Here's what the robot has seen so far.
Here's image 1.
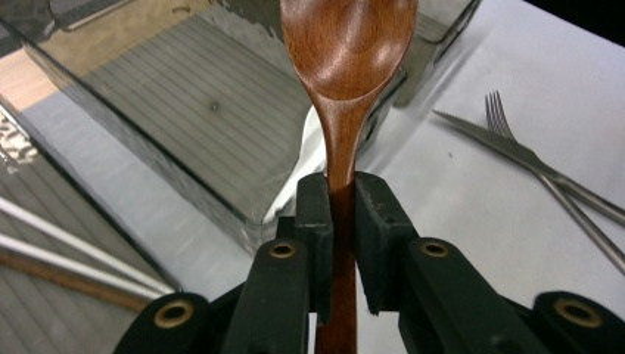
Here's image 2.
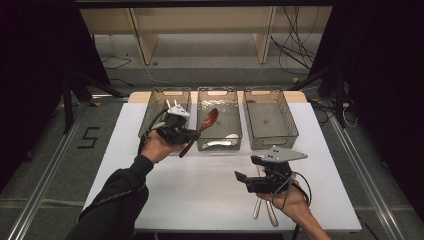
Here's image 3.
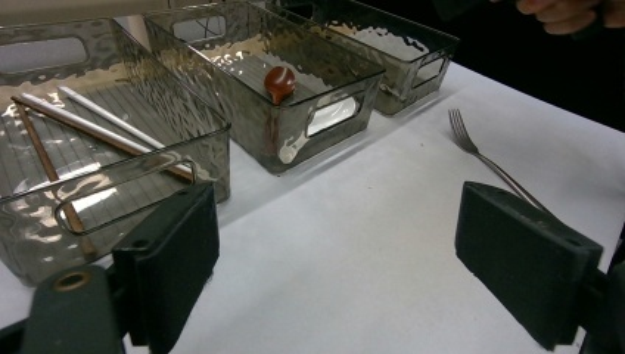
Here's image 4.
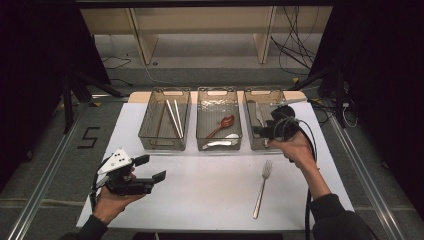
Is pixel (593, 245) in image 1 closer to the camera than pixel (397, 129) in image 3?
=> yes
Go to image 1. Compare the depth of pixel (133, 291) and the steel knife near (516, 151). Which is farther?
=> the steel knife near (516, 151)
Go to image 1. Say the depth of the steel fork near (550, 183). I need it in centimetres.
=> 27.6 centimeters
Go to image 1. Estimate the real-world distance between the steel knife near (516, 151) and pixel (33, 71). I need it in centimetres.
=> 43.8 centimeters
